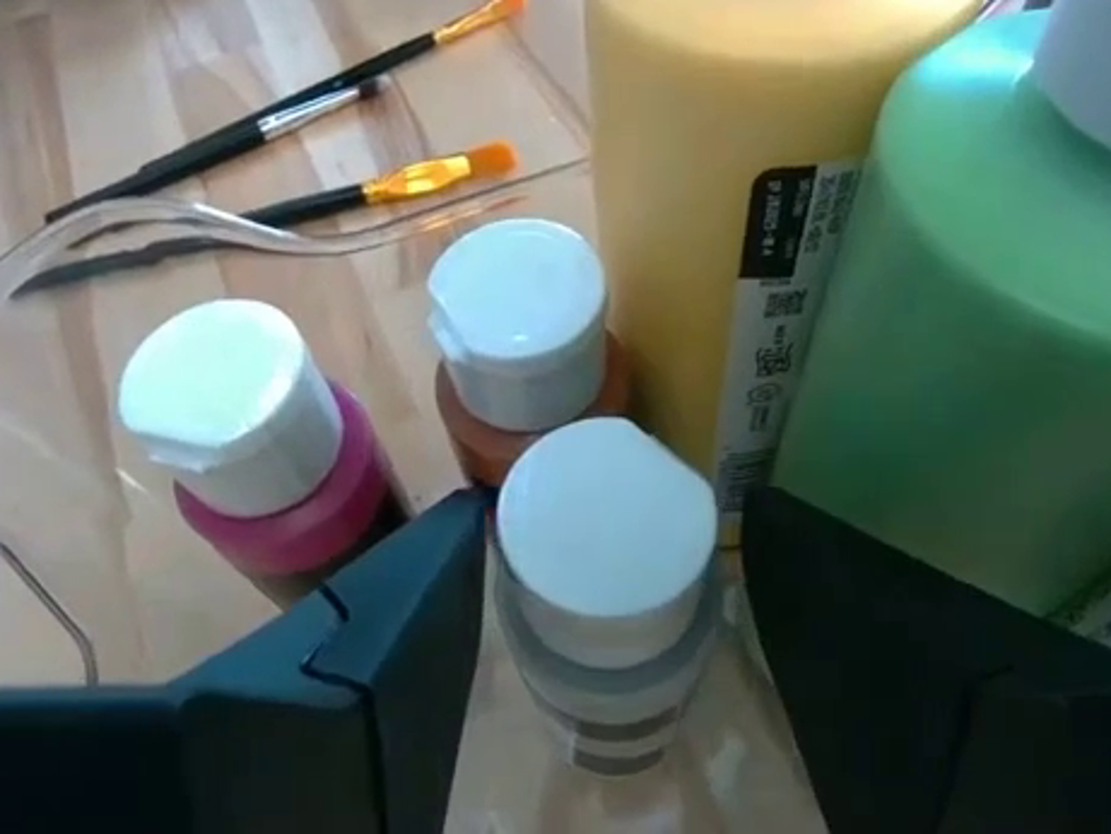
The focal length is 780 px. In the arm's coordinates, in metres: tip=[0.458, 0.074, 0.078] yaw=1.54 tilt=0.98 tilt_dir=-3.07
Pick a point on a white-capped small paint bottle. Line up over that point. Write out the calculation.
White-capped small paint bottle: pixel (606, 507)
Where the gripper would land: (634, 527)
Offset right in the image ≈ -0.003 m
Offset up in the image ≈ -0.002 m
Image right, in the arm's axes = (cos(yaw), sin(yaw)) = (cos(1.54), sin(1.54)) = (0.031, 1.000)
Image up, in the arm's axes = (-sin(yaw), cos(yaw)) = (-1.000, 0.031)
Move = offset right × image right + offset up × image up = -0.003 × (0.031, 1.000) + (-0.002) × (-1.000, 0.031) = (0.002, -0.003) m
New position = tip + move = (0.458, 0.074) + (0.002, -0.003) = (0.460, 0.071) m
Length of the move = √(0.002² + (-0.003)²) = 0.004 m
Lined up before the move (within 0.02 m)? 0.004 < 0.02, so yes
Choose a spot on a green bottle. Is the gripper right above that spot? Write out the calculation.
Green bottle: pixel (1073, 348)
Where the gripper would land: (634, 527)
Offset right in the image ≈ 0.040 m
Offset up in the image ≈ -0.006 m, ignoring height (the point only appears above the landing spot because of the viewpoint)
Image right, in the arm's axes = (cos(yaw), sin(yaw)) = (cos(1.54), sin(1.54)) = (0.031, 1.000)
Image up, in the arm's axes = (-sin(yaw), cos(yaw)) = (-1.000, 0.031)
Move = offset right × image right + offset up × image up = 0.040 × (0.031, 1.000) + (-0.006) × (-1.000, 0.031) = (0.007, 0.040) m
New position = tip + move = (0.458, 0.074) + (0.007, 0.040) = (0.465, 0.114) m
Length of the move = √(0.007² + 0.040²) = 0.041 m
Lined up (within 0.02 m)? 0.041 ≥ 0.02, so no
